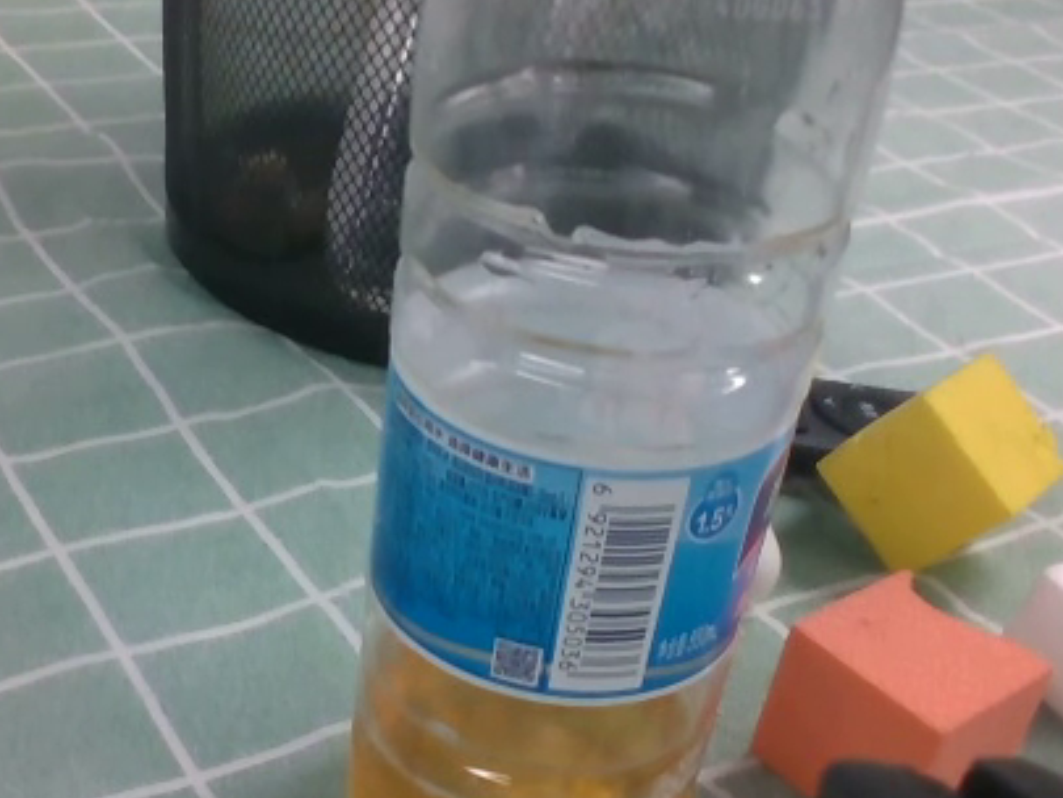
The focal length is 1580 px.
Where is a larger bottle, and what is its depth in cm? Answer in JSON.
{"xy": [649, 69], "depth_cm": 19.3}
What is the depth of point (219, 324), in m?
0.449
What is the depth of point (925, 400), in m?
0.357
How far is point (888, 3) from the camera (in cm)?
19.7
